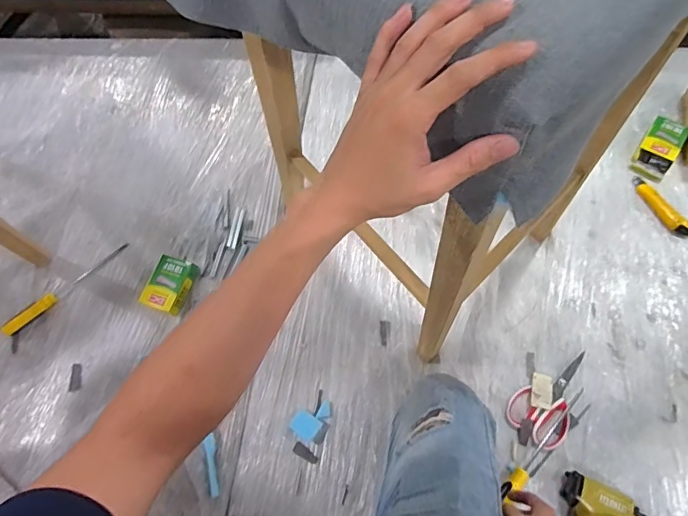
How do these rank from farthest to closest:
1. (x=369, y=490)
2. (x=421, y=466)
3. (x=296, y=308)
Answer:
(x=296, y=308) → (x=369, y=490) → (x=421, y=466)

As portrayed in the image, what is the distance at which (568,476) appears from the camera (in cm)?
79.6

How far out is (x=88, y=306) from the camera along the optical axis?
39.12 inches

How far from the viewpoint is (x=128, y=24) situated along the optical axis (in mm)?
1508

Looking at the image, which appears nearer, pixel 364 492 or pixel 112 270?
pixel 364 492

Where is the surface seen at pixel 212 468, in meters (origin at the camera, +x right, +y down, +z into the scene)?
(-0.226, 0.361, 0.821)

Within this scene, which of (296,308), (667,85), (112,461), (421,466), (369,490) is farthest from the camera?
(667,85)

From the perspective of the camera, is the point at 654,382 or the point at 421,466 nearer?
the point at 421,466

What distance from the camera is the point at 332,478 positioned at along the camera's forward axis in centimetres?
82.5

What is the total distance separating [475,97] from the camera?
302 millimetres

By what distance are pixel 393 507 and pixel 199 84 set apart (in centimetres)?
109.2

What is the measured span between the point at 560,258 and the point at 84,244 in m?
1.046

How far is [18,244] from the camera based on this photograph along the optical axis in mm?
998

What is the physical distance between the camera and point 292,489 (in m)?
0.821

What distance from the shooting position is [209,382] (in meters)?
0.337

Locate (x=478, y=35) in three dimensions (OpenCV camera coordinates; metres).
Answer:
(0.085, -0.141, 0.288)

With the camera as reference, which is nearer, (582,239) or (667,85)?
(582,239)

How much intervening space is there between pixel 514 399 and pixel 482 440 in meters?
0.207

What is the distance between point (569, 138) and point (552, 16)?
88 millimetres

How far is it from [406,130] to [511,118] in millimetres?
67

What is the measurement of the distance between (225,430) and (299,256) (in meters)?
0.640

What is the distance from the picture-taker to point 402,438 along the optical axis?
70.5 cm

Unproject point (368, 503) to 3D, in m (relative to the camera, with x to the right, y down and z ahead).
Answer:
(0.040, 0.409, 0.804)
